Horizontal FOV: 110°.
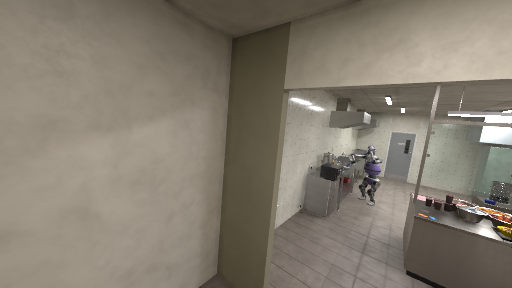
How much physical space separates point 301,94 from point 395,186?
5994mm

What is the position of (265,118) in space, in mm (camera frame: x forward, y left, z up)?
(1714, -90, 242)

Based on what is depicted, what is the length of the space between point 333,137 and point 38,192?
5.699 metres

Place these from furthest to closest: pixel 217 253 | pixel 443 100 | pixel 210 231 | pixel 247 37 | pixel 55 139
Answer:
pixel 443 100 → pixel 217 253 → pixel 210 231 → pixel 247 37 → pixel 55 139

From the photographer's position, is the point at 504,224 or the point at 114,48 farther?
the point at 504,224

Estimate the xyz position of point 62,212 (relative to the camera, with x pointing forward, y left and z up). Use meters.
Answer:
(1.113, 1.192, -0.422)

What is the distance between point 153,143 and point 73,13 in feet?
2.900

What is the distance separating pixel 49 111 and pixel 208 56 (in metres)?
1.208

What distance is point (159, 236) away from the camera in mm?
1624

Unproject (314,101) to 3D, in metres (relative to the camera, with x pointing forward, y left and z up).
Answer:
(3.914, -1.267, 0.920)

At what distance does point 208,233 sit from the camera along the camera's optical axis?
81.84 inches

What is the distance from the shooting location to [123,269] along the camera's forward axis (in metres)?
1.431

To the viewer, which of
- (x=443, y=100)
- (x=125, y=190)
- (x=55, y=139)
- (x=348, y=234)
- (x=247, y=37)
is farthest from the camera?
(x=443, y=100)

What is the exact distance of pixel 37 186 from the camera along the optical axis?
1019mm

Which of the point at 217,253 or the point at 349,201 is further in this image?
the point at 349,201

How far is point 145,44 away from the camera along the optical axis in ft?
4.342

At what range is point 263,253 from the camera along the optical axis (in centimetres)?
180.3

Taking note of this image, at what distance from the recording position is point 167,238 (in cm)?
168.8

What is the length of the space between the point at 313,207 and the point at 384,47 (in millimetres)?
3599

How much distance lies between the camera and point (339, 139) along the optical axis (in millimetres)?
6024

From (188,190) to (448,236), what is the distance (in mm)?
3145

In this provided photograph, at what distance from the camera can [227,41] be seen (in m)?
1.890

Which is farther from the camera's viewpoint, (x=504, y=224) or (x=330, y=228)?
(x=330, y=228)
